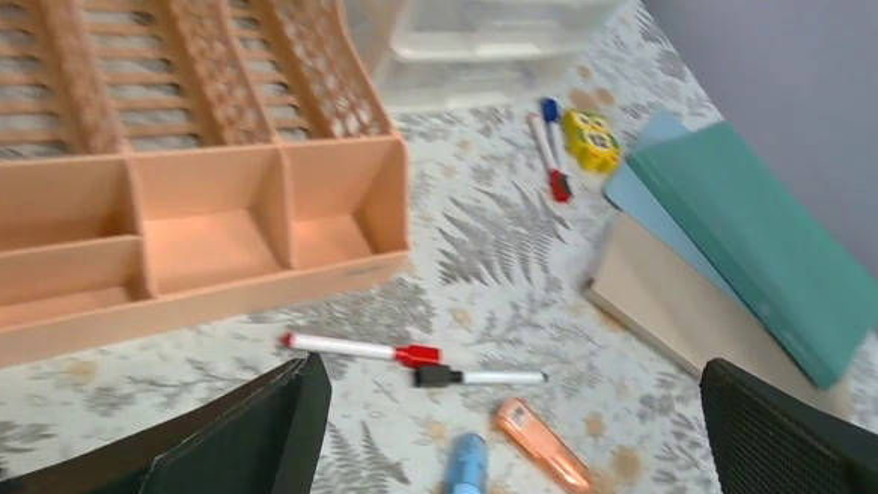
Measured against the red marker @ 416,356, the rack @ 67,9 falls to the left in the image.
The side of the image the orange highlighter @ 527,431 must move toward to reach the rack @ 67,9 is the left.
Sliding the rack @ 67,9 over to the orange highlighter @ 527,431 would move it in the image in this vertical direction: down.
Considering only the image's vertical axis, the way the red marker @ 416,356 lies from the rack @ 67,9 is down.
